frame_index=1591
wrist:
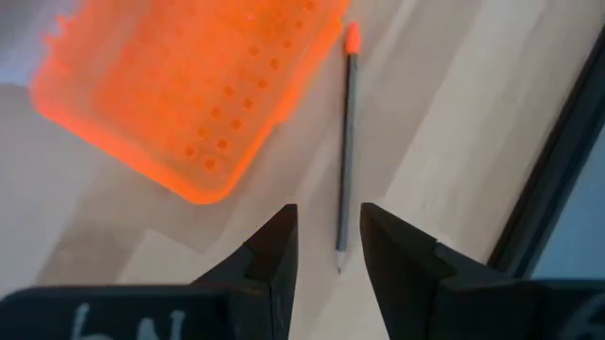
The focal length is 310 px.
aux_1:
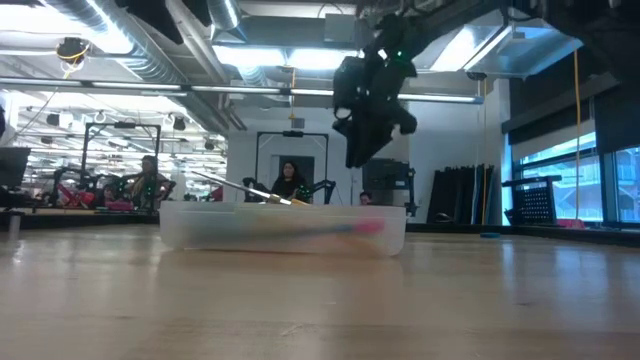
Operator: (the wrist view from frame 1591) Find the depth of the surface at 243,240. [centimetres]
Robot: ~22.2cm
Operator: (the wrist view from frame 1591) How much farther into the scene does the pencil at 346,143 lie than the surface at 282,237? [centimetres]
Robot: ~14.7cm
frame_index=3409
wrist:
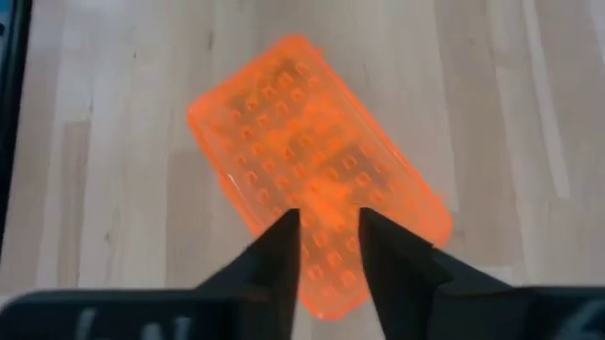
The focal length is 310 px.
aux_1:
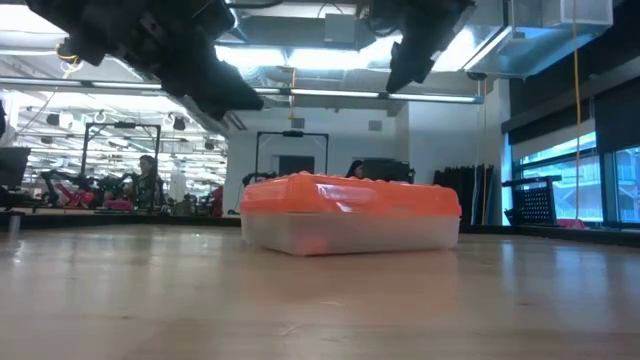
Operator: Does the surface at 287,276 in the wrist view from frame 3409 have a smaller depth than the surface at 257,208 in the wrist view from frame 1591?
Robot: yes
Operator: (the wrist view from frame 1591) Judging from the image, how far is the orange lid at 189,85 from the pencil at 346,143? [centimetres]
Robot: ~11.9cm
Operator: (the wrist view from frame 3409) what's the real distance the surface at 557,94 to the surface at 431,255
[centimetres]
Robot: ~31.3cm
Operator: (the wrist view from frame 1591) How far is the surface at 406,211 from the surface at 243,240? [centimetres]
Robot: ~12.4cm
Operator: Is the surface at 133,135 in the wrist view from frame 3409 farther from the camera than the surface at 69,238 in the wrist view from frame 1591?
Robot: yes
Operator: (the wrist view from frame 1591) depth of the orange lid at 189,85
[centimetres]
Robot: ~21.5cm
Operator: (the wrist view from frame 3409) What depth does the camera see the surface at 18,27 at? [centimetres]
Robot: ~36.8cm
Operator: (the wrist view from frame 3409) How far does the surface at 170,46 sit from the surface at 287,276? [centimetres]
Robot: ~34.9cm
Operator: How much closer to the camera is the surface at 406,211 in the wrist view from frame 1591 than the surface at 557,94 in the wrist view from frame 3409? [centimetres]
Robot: 5.0cm
